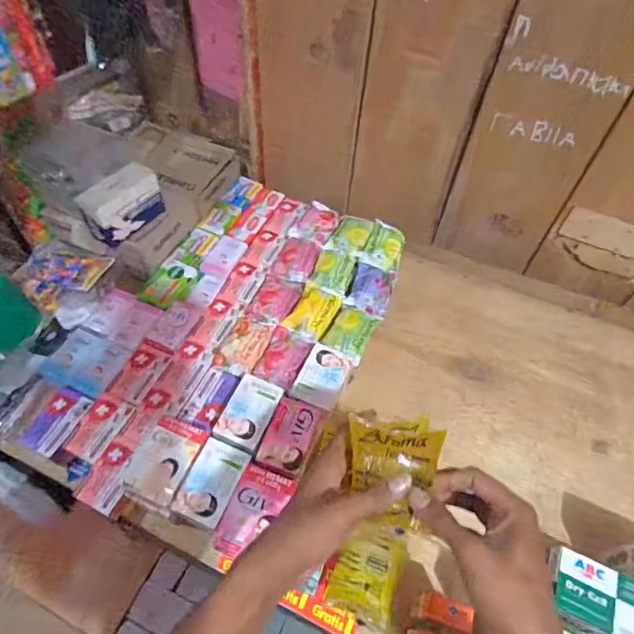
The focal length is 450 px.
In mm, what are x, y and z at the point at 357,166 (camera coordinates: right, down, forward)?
(79, -293, 881)

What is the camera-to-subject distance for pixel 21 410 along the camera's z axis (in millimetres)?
642

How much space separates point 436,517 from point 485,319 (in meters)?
0.512

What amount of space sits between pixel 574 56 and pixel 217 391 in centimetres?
67.1

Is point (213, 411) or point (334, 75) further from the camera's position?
point (334, 75)

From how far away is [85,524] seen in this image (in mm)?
1312

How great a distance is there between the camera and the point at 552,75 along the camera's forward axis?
634 mm

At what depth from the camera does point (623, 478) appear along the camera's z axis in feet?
2.074

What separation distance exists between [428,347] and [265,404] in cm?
29.6

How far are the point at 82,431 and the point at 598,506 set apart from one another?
70.4cm

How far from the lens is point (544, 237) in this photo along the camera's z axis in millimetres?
798

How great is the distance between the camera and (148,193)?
71.7cm

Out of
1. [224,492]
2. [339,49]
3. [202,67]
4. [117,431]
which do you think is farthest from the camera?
[202,67]

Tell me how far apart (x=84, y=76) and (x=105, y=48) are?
0.063 meters

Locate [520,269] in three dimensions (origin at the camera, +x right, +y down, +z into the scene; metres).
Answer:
(0.380, -0.088, 0.846)

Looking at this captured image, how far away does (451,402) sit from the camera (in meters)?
0.688

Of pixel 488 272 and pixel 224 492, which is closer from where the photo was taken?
pixel 224 492

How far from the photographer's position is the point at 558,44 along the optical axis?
0.606 metres

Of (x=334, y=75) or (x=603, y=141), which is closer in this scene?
(x=603, y=141)

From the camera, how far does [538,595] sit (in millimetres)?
301

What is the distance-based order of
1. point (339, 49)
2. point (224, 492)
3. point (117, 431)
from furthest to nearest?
point (339, 49)
point (117, 431)
point (224, 492)

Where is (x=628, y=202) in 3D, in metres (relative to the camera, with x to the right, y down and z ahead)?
(0.477, -0.175, 0.694)

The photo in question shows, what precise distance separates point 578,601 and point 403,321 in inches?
17.17
